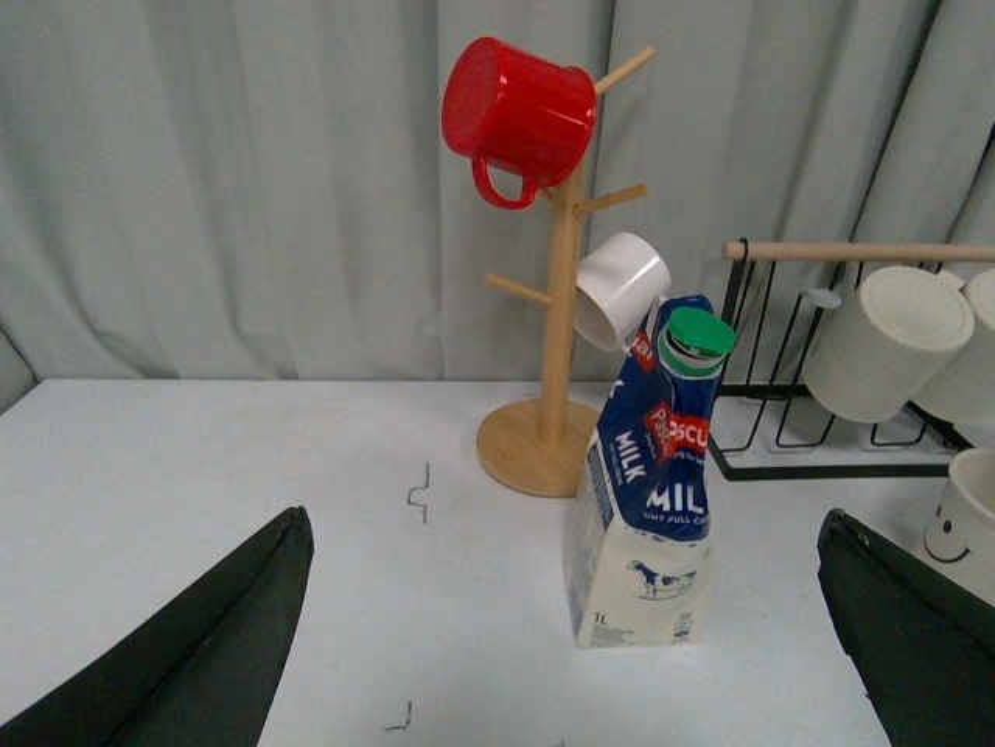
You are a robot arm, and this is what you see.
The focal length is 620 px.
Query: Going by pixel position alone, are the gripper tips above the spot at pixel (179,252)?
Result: no
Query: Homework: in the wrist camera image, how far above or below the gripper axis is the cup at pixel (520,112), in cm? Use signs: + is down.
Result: -3
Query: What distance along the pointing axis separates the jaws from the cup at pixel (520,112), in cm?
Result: 30
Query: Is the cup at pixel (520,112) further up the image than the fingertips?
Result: yes
